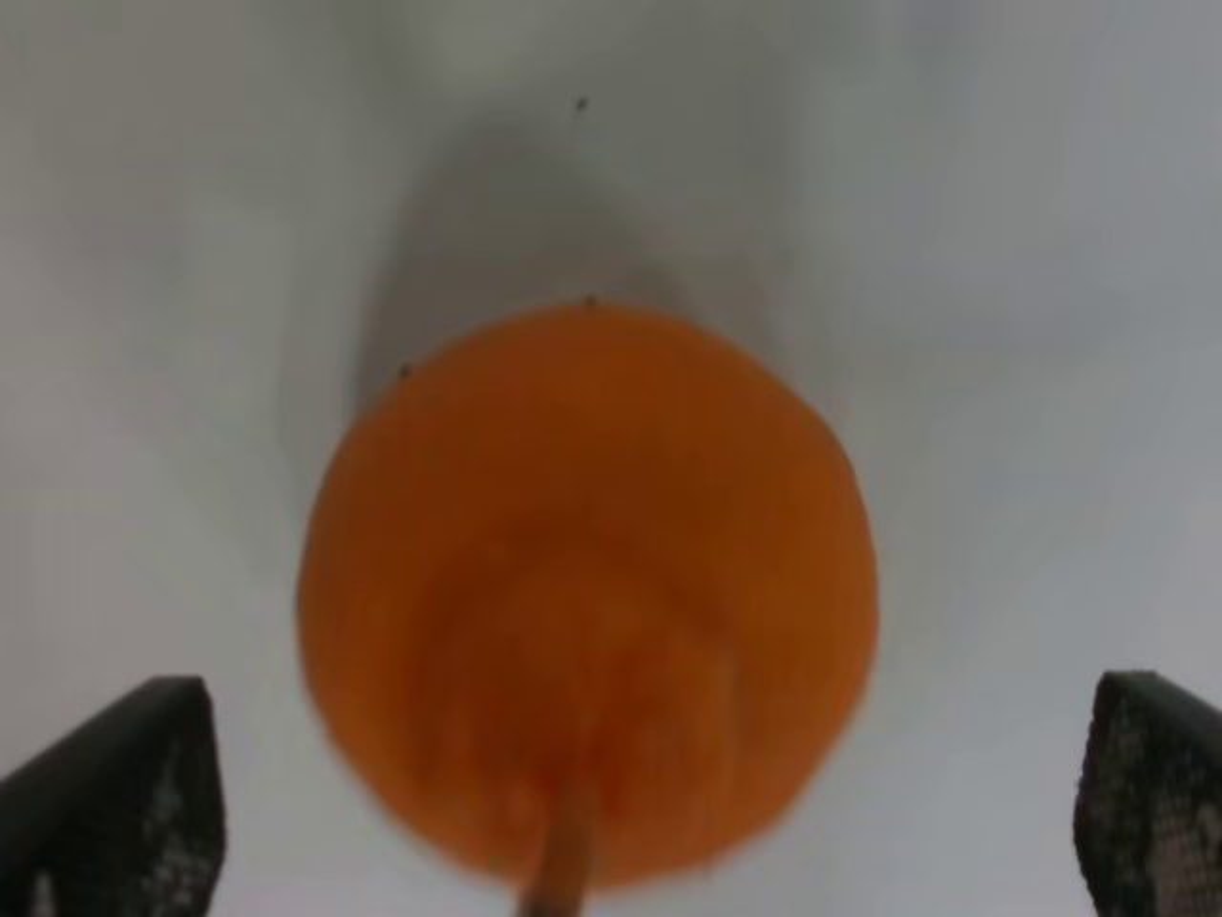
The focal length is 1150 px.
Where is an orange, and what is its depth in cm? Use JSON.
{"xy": [587, 597], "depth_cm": 14.0}
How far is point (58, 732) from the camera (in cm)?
22.1
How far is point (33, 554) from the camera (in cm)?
21.4
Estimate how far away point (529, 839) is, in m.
0.136
